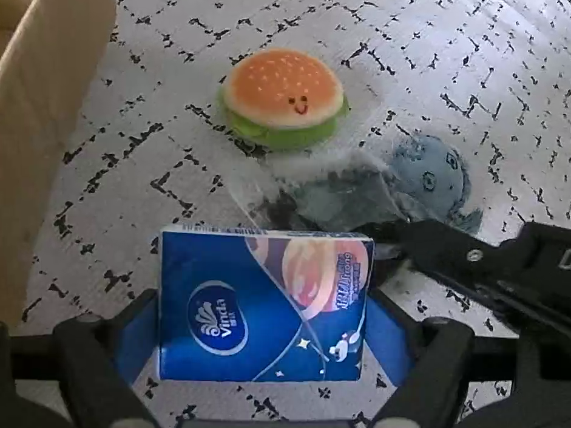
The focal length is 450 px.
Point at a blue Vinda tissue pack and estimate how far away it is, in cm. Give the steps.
Pixel: (264, 302)
Edge pixels: (261, 382), (266, 231)
Size in pixels = sqrt((266 - 261)**2 + (382 - 231)**2) = 151 px
True size ~ 4.6 cm
Distance from the camera = focal length * true size / size in pixels = 450 * 4.6 / 151 = 13.7 cm
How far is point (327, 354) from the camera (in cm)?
13.2
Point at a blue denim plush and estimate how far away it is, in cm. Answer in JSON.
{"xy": [431, 168], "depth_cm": 22.5}
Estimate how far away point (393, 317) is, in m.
0.115
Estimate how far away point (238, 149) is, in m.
0.218
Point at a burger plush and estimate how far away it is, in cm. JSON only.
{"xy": [283, 105], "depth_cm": 20.1}
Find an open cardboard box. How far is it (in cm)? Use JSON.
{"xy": [27, 59], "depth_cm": 11.5}
